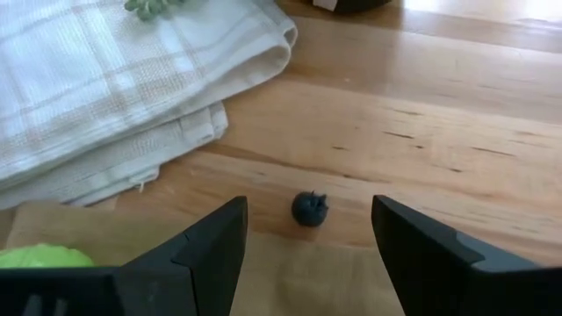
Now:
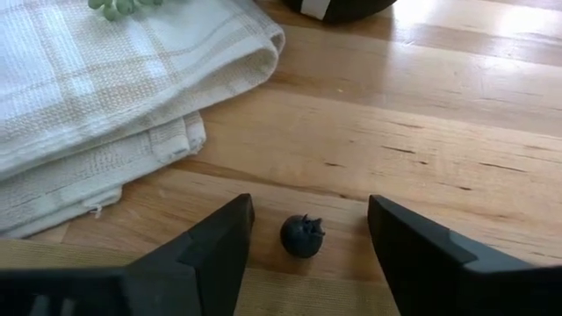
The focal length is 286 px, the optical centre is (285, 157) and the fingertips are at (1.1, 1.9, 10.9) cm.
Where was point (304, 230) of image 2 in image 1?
[311, 205]
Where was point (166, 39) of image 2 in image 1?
[191, 37]
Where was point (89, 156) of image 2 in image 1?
[132, 141]
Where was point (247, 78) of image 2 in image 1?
[263, 71]
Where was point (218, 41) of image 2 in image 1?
[237, 38]
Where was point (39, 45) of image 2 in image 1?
[87, 45]
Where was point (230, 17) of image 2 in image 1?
[247, 14]
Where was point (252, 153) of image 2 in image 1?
[268, 137]
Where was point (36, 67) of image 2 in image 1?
[86, 65]
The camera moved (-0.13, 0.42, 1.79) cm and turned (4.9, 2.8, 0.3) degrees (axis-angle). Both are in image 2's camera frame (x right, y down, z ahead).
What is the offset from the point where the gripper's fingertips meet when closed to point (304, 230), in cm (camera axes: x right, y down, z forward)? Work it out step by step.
Match in image 1: (311, 205)
Lens distortion: small
Without the rotation = (311, 205) rotated by (-4.9, -2.8, -0.3) degrees = (298, 230)
Parallax in x = 298 - 304 = -6 px, too small to triangulate
Estimated depth ≈ 10.1 cm
Right of the camera = (x - centre x) * depth / focal length = (304 - 285) * 10.1 / 286 = 0.7 cm
Down from the camera = (y - centre y) * depth / focal length = (230 - 157) * 10.1 / 286 = 2.6 cm
From the fingertips = (right, down, depth) - fingertips = (0.7, 2.6, 10.1) - (1.1, 1.9, 10.9) = (-0.4, 0.7, -0.8) cm
Between the fingers? yes
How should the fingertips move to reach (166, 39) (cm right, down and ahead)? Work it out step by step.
Match in image 1: (191, 37)
Lens distortion: small
Without the rotation = (191, 37) rotated by (-4.9, -2.8, -0.3) degrees = (178, 64)
Parallax in y = 64 - 39 = 25 px
Pixels from centre = 64 - 157 = -93 px
Depth = (focal length * move down - pixels from centre * move ahead) / parallax = (286 * 0.42 - (-93) * 1.79) / 25 = (120.12 - (-166.47)) / 25 = 286.59 / 25 = 11.5 cm
Right of the camera = (x - centre x) * depth / focal length = (166 - 285) * 11.5 / 286 = -4.8 cm
Down from the camera = (y - centre y) * depth / focal length = (39 - 157) * 11.5 / 286 = -4.7 cm
From the fingertips = (right, down, depth) - fingertips = (-4.8, -4.7, 11.5) - (1.1, 1.9, 10.9) = (-5.9, -6.6, 0.6) cm
Between the fingers? no
